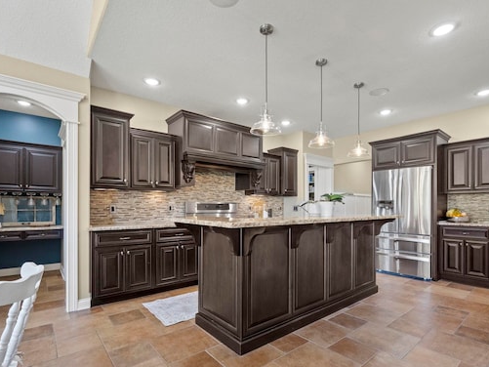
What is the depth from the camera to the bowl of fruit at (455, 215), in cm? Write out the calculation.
Edge pixels: (445, 215), (468, 215)
Physical span parallel to the image plane ≈ 38.7 cm
Span in pixels = 468 − 445 = 23 px
Focal length ≈ 270 px
Depth = focal length × physical span / span in pixels = 270 × 38.7 / 23 = 454.3 cm
